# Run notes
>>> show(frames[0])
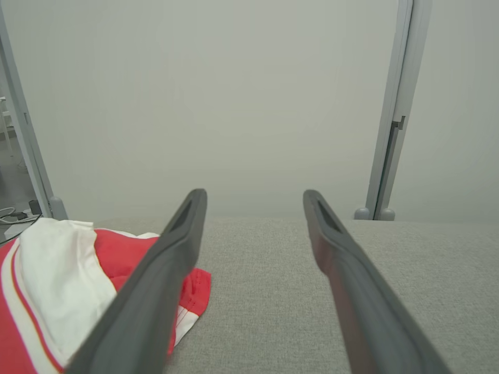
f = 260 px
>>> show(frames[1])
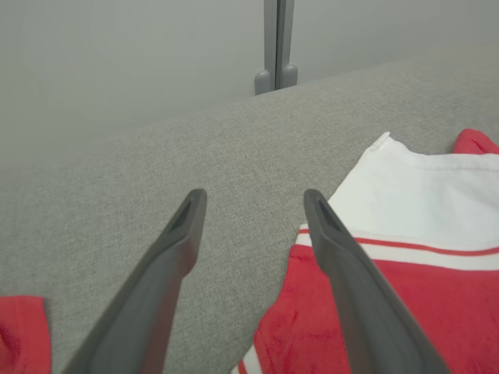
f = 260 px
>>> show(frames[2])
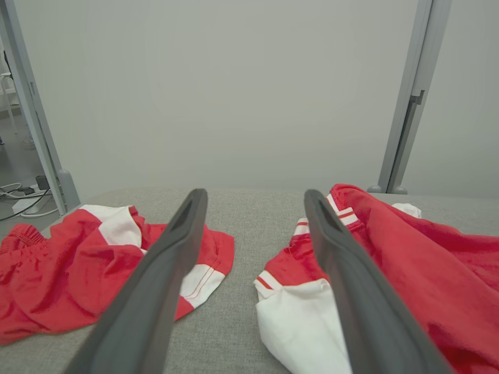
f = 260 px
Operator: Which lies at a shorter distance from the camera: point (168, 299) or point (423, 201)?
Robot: Point (168, 299).
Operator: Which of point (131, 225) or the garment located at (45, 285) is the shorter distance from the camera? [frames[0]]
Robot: The garment located at (45, 285).
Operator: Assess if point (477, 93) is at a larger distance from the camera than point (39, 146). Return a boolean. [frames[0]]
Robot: False
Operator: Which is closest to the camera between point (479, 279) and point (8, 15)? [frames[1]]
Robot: Point (479, 279).
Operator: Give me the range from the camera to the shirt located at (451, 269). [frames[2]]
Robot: 19.6 cm.
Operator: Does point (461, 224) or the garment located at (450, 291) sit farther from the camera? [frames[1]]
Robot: Point (461, 224).
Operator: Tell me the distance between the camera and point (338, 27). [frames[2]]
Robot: 54.5 cm.
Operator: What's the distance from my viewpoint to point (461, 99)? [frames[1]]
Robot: 26.7 cm.
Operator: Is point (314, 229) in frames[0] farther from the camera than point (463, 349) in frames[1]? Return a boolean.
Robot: False
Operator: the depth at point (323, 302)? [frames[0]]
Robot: 26.8 cm.
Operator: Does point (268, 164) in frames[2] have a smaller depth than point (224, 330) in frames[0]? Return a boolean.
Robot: False
